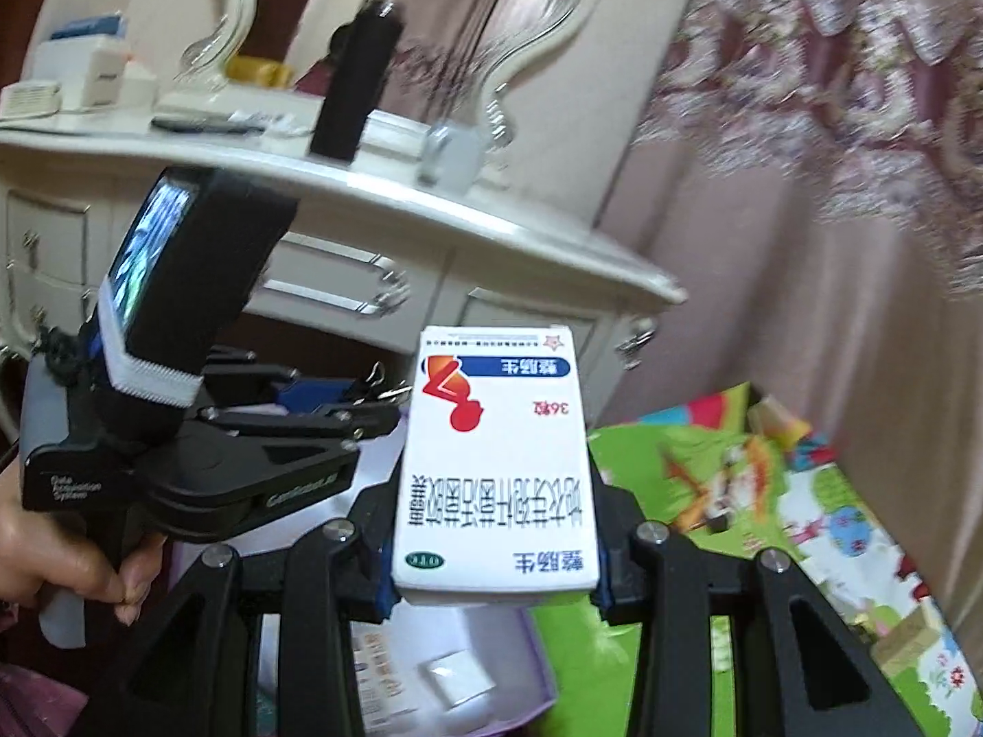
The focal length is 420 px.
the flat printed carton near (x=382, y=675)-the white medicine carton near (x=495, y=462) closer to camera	The white medicine carton.
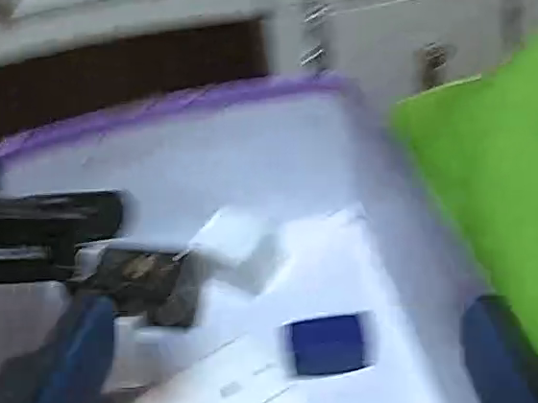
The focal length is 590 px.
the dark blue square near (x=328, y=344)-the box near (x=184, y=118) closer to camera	The dark blue square.
